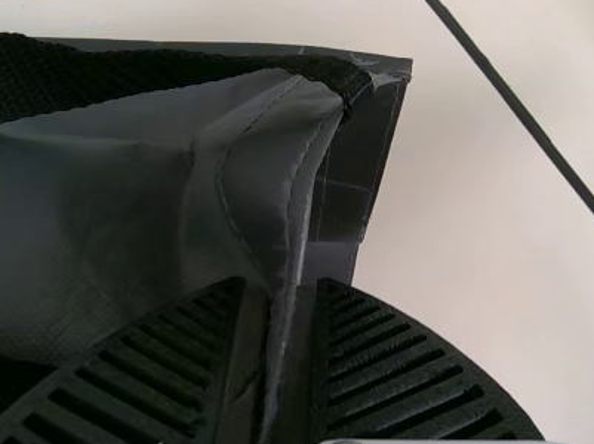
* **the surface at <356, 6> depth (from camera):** 21.6 in
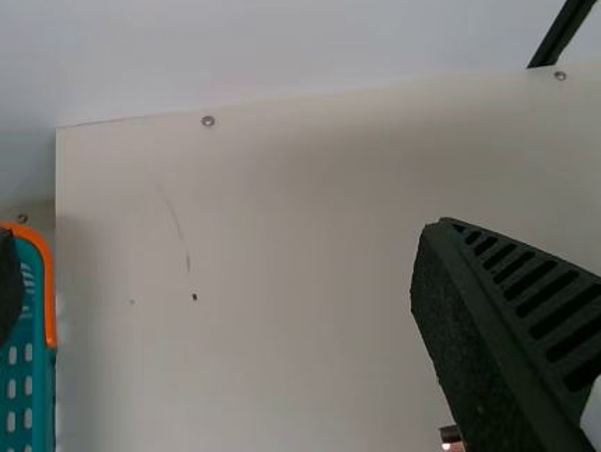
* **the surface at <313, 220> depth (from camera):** 22.0 in
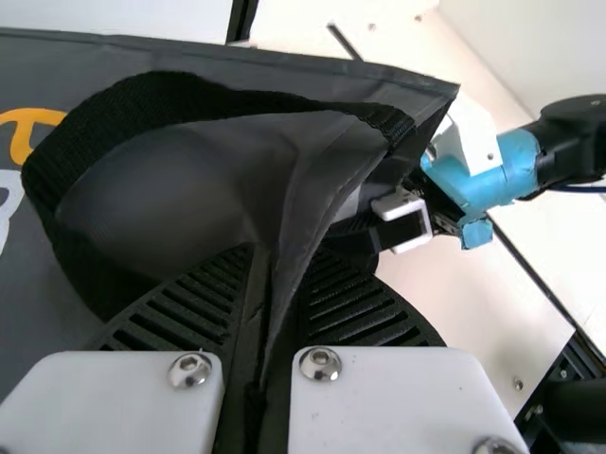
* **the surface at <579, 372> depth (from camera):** 19.1 in
